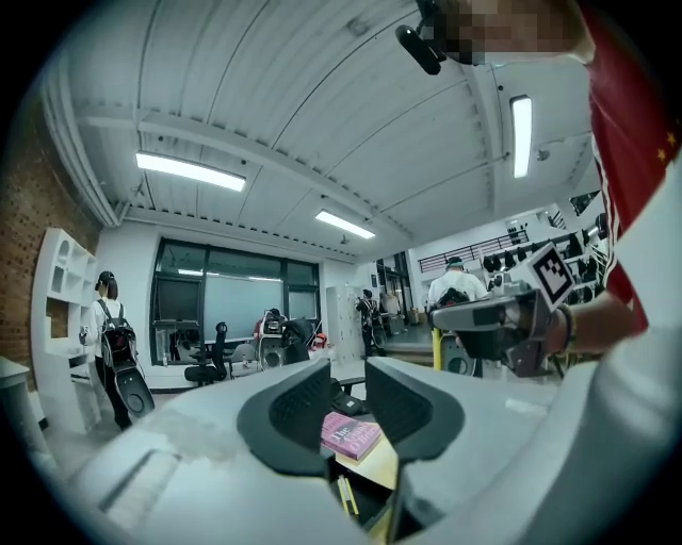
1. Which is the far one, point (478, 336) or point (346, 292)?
That would be point (346, 292).
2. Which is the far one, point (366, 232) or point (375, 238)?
That would be point (375, 238).
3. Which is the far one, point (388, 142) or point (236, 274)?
That would be point (236, 274).
